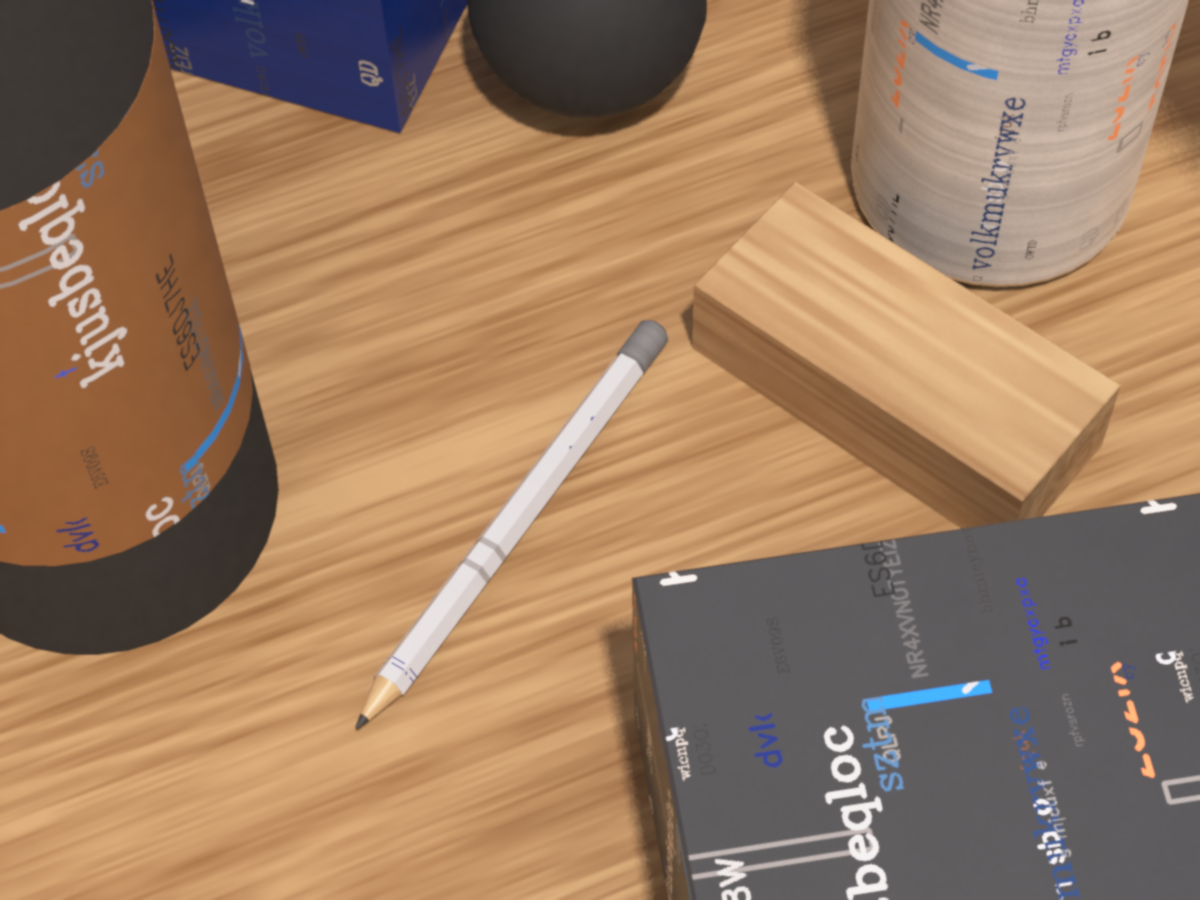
estimated depth of the block at <900, 364>: 0.50 m.
point-to-point distance pixel <197, 123>–the pencil at <513, 519>: 0.14 m.
pixel <197, 123> or pixel <205, 479> in front: Pixel <205, 479>.
